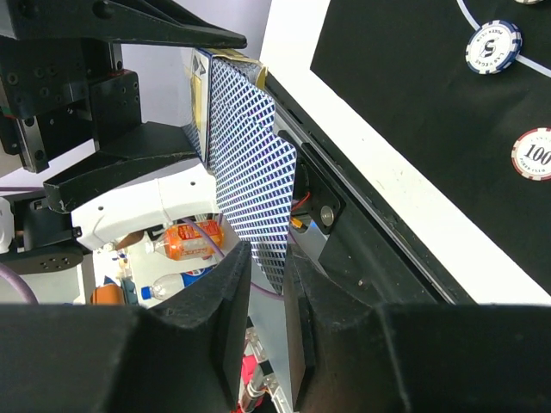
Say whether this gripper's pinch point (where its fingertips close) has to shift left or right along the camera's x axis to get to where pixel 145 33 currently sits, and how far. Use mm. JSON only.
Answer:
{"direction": "left", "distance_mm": 65}

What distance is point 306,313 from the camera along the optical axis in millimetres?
75

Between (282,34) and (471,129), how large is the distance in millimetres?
373

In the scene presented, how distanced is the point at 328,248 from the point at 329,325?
48.9 centimetres

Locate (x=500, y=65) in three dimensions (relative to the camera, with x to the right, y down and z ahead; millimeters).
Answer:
(181, -111, 267)

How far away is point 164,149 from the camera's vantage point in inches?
9.01

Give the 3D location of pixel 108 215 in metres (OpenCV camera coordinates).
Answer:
(-0.210, 0.013, 0.427)

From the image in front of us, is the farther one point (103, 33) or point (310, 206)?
point (310, 206)

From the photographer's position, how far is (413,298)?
0.39 m

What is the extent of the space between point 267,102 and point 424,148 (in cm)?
27.2

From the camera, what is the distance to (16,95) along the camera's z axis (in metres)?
0.16

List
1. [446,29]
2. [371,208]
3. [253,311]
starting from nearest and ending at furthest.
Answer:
[446,29] < [371,208] < [253,311]

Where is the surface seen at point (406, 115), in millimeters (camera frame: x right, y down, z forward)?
(144, -97, 365)

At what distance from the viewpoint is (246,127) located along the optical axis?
0.491 ft

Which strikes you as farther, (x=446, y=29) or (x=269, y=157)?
(x=446, y=29)

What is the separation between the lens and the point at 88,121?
0.724 ft

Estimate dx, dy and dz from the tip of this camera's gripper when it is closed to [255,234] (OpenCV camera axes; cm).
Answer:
(-0.6, -0.5, 0.9)

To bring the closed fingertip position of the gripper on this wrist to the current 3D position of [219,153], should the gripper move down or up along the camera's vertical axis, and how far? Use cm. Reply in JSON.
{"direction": "up", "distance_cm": 4.7}

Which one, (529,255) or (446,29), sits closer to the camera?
(529,255)

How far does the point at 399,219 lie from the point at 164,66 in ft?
1.67

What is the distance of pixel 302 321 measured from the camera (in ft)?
0.21

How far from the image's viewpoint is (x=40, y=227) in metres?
0.41

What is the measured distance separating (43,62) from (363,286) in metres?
0.42

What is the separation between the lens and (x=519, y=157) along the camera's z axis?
0.27 m

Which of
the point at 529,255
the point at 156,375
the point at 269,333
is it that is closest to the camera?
the point at 156,375

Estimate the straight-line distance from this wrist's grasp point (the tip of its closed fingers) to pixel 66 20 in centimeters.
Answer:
13.9
